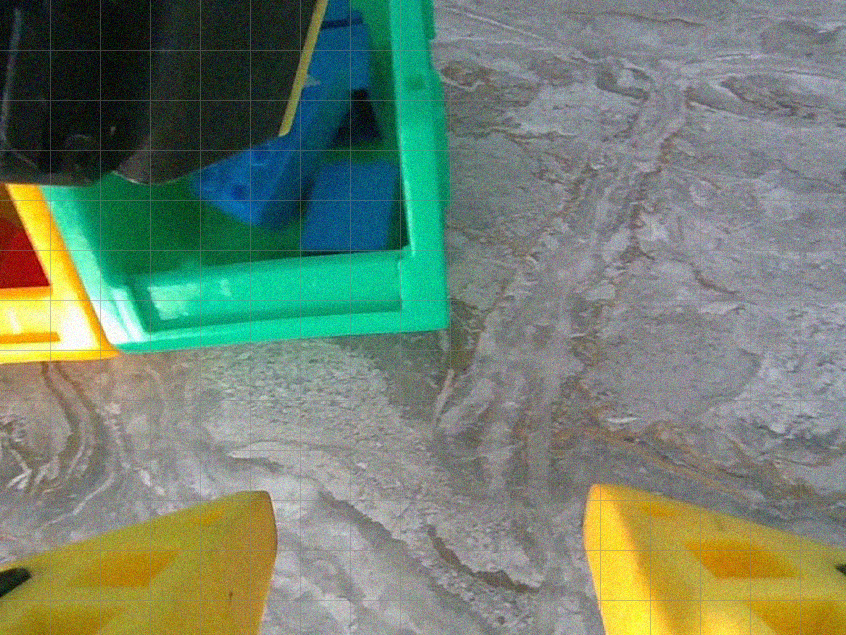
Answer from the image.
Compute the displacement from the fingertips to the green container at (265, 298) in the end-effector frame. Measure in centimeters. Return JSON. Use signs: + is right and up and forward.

{"right_cm": -5.5, "up_cm": 0.4, "forward_cm": 9.1}

